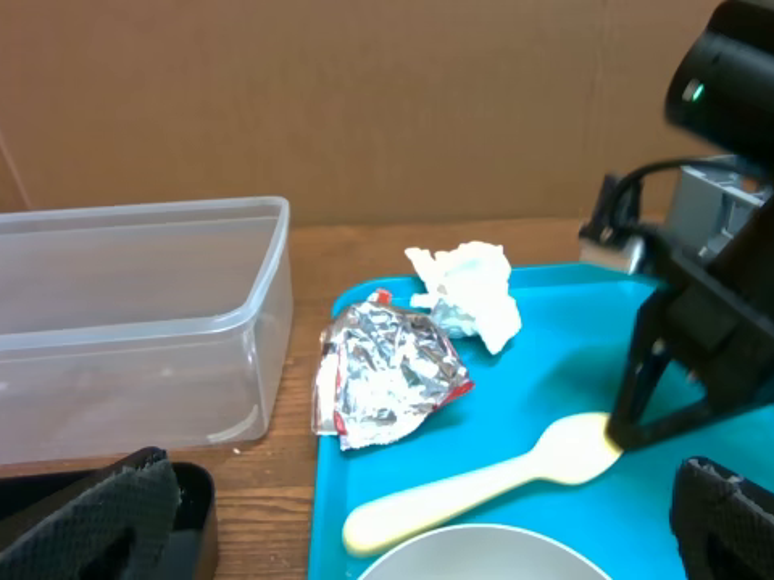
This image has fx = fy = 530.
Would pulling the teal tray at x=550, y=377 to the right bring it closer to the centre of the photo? no
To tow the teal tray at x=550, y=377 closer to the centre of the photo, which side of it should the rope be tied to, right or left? left
